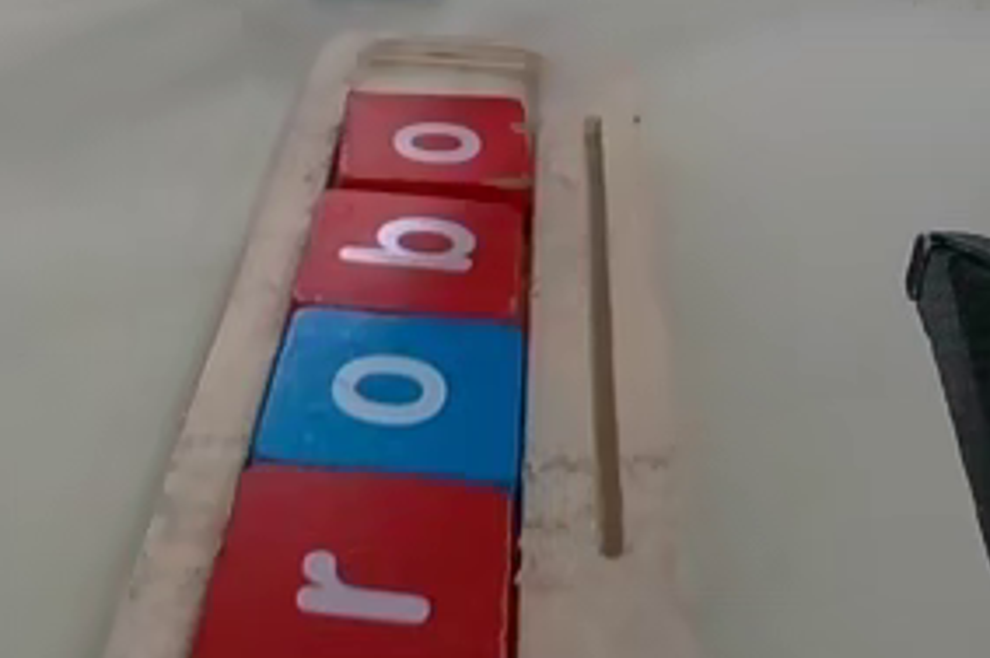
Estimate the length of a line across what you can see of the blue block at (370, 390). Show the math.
Actual span ≈ 3.2 cm
Endpoints: (273, 379), (519, 409)
Span in pixels = √((519 - 273)² + (409 - 379)²) = 248 px
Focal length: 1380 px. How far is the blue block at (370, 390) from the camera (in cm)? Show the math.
Depth = focal length · actual span / span in pixels = 1380 · 3.2 / 248 = 17.8 cm
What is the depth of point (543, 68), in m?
0.269
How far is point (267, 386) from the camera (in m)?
0.184
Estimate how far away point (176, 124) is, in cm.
26.8
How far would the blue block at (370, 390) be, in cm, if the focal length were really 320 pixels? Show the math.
Depth = focal length · actual span / span in pixels = 320 · 3.2 / 248 = 4.1 cm
